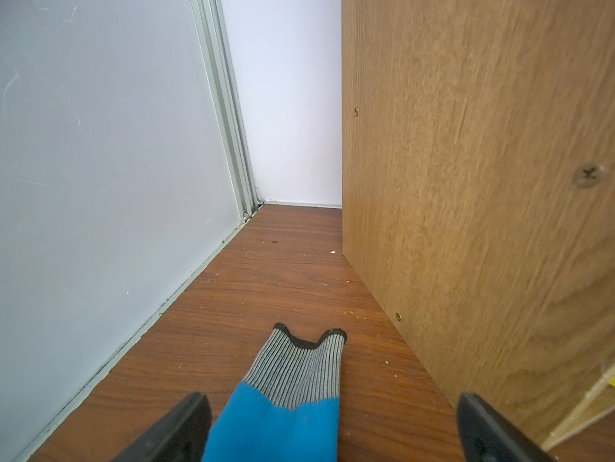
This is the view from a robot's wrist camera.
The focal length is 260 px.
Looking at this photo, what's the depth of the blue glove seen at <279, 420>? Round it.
Roughly 17 cm.

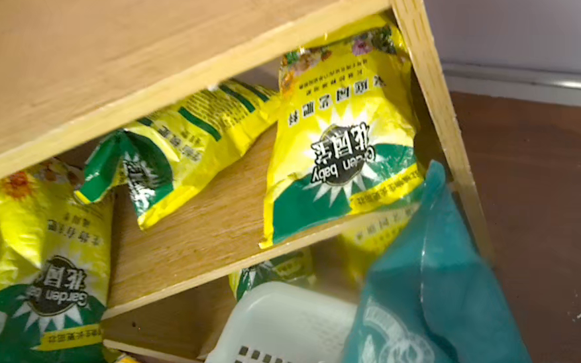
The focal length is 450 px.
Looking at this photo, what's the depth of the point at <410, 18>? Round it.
Roughly 14 cm.

